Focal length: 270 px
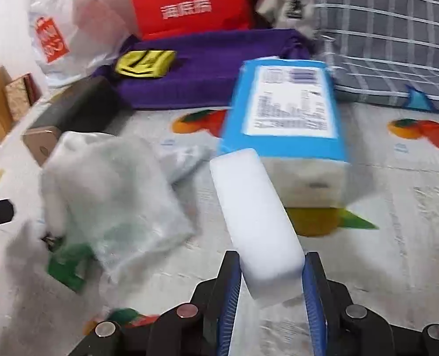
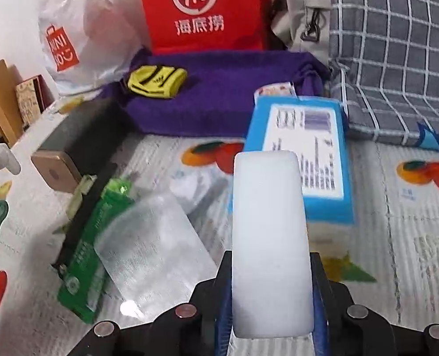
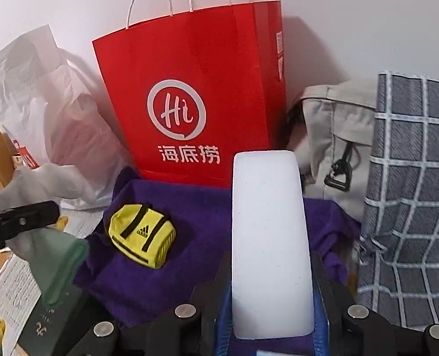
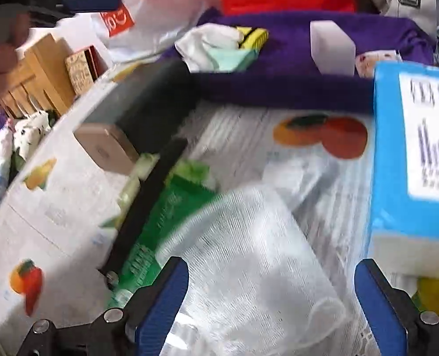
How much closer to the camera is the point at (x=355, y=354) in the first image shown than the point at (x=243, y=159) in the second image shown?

6.1 cm

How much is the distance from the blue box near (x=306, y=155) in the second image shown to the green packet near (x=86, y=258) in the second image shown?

approximately 21.9 cm

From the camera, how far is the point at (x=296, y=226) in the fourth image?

approximately 16.5 cm

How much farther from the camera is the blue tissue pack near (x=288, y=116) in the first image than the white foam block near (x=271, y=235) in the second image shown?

10.4 cm

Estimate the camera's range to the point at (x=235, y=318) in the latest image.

approximately 15.1 cm

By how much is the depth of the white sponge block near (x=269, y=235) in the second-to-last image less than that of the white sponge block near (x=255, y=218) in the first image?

2.8 cm

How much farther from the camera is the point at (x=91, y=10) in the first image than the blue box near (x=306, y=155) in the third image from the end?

21.5 cm

